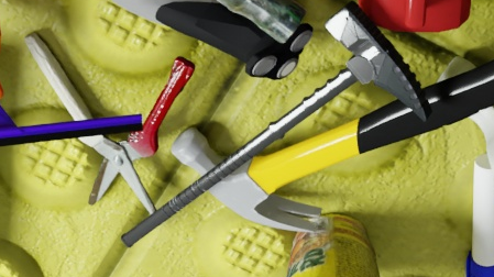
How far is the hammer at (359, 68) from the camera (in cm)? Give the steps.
Edge pixels: (125, 246), (362, 11)
Real size across the line of sight ≈ 25.8 cm
Size in the image = √((362 − 125)² + (246 − 11)²) = 334 px
Focal length ≈ 1010 px
Depth = focal length × real size / size in the image = 1010 × 25.8 / 334 = 78.0 cm
